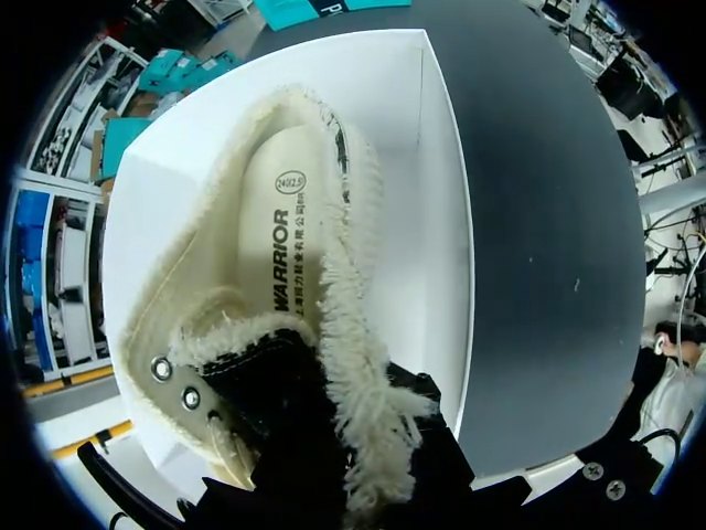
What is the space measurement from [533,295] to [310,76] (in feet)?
0.863

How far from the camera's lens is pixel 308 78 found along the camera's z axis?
0.356 ft

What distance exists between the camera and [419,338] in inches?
7.89

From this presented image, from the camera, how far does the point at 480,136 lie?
7.75 inches

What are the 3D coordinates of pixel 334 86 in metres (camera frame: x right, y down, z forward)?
(-0.016, -0.122, 0.119)

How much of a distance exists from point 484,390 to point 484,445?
0.084 m

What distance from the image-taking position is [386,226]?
0.205m

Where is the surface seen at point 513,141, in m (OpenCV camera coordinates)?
(0.172, -0.144, 0.189)

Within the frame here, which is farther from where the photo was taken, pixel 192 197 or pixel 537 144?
pixel 192 197

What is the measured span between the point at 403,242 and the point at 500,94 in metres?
0.243

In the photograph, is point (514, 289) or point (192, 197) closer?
point (514, 289)

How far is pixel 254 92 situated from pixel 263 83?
0.038 ft

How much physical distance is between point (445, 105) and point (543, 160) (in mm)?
210

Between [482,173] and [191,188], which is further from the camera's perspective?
[191,188]

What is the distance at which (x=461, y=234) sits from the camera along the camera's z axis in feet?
0.271

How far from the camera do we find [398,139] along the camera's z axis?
189 millimetres

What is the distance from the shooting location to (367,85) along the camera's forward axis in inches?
4.65

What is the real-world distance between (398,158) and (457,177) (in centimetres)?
14.5

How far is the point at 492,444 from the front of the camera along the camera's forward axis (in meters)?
0.184

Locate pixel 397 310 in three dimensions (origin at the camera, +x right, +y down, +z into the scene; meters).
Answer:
(0.034, 0.035, 0.203)

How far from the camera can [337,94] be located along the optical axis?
127 millimetres
